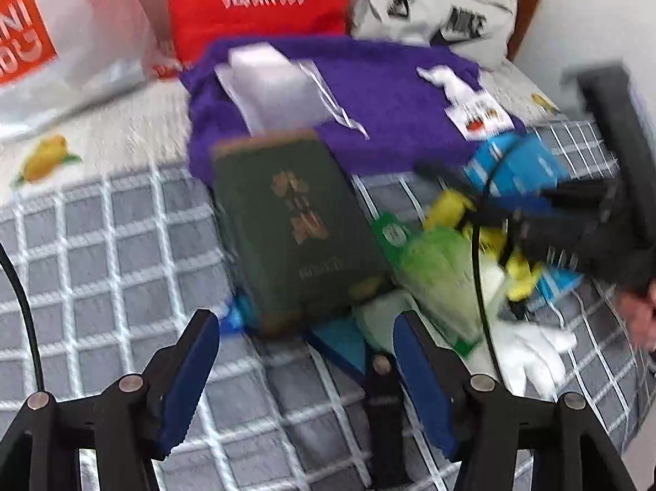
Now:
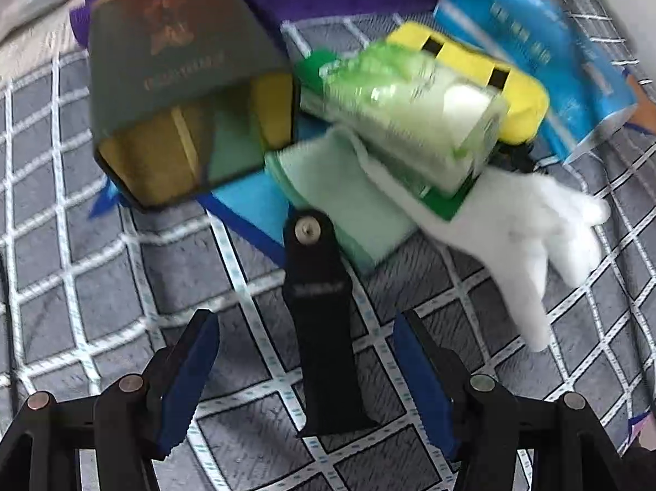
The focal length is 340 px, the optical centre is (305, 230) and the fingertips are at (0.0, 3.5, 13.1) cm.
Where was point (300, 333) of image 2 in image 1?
[372, 428]
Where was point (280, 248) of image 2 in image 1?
[362, 375]
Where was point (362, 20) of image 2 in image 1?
[414, 181]
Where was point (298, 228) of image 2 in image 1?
[375, 363]
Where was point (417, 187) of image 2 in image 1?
[449, 336]
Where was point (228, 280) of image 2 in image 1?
[325, 394]
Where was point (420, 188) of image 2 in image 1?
[451, 337]
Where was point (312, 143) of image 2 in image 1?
[384, 301]
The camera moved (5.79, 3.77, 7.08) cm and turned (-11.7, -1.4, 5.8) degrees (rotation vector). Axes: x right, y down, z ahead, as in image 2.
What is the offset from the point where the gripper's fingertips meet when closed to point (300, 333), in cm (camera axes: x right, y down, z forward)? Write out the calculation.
Same point in image 1: (372, 428)
Lens distortion: too large to triangulate
Depth ≈ 13.0 cm
Right of the camera ≈ -0.2 cm
Down from the camera ≈ 4.1 cm
Offset = (right, down, depth) − fingertips = (-0.2, 4.1, 13.0) − (0.0, 3.5, 13.1) = (-0.2, 0.6, -0.1) cm
Would closing now pinch that exact spot? yes
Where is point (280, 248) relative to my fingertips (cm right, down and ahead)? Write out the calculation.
Same point in image 1: (362, 375)
Lens distortion: too large to triangulate
Depth ≈ 14.3 cm
Right of the camera = (x − centre x) × depth / focal length = (280 − 305) × 14.3 / 340 = -1.1 cm
Down from the camera = (y − centre y) × depth / focal length = (248 − 230) × 14.3 / 340 = 0.8 cm
Offset = (right, down, depth) − fingertips = (-1.1, 0.8, 14.3) − (0.0, 3.5, 13.1) = (-1.1, -2.7, 1.2) cm
Would closing now pinch that exact spot? no
